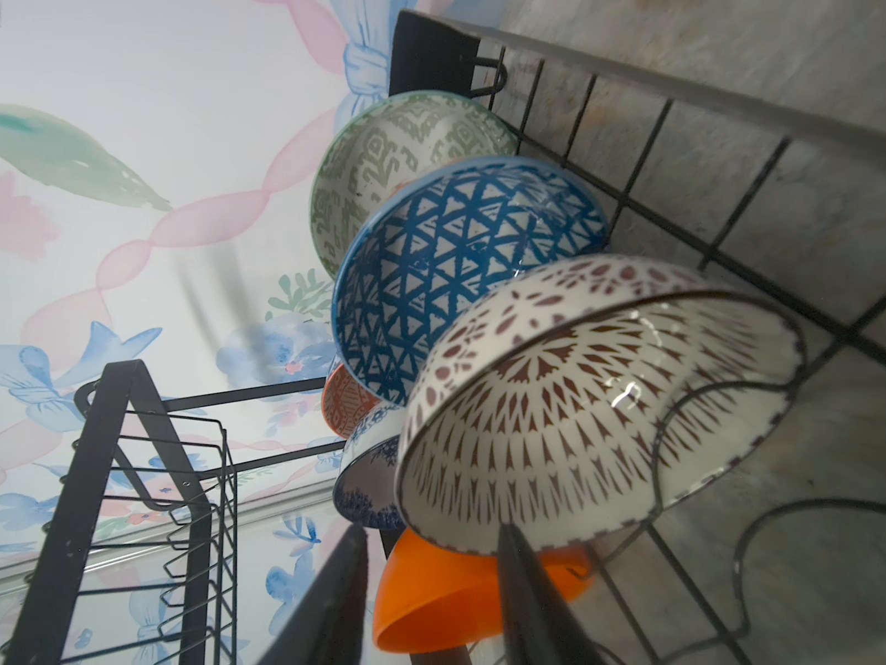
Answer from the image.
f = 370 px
Prompt: how far is the plain orange bowl at pixel (439,594) in front of gripper along the direction its pointing
No need to be exact.
Response: 28 mm

Prompt: if the hand moves 200 mm straight ahead, does it still fall short of the dark-blue geometric bowl at pixel (498,215)
Reply YES or NO.
Response: NO

Prompt: For a straight-on approach to the plain orange bowl at pixel (439,594), what lateral and vertical repositioning does the gripper need first? No need to be exact.
Response: 5 mm to the right, 67 mm down

Prompt: how far is the dark-blue geometric bowl at pixel (498,215) off the gripper centerline, left or right? No need to be exact.
Response: 35 mm to the right

Prompt: camera view, up or down, to get the fingers pointed at the dark-blue geometric bowl at pixel (498,215)
Response: up

